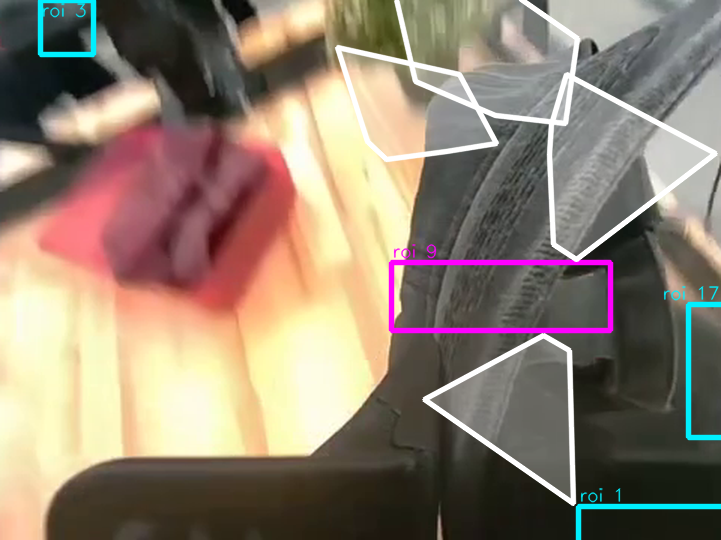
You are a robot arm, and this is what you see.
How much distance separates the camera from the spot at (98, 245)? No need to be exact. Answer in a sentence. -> The scene depth at the spot at (98, 245) is 59 centimetres.
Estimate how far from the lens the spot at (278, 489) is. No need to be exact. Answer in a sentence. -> The distance between the lens and the spot at (278, 489) is 4 centimetres.
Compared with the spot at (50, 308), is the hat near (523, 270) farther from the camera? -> no
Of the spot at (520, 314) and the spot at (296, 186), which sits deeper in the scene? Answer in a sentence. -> As for the spot at (520, 314) and the spot at (296, 186), the farther away is the spot at (296, 186).
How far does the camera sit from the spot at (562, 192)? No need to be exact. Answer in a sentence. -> The image puts the spot at (562, 192) at a depth of 7 centimetres.
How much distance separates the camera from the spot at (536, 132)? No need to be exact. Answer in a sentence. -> Looking through the camera, the spot at (536, 132) is about 9 centimetres away.
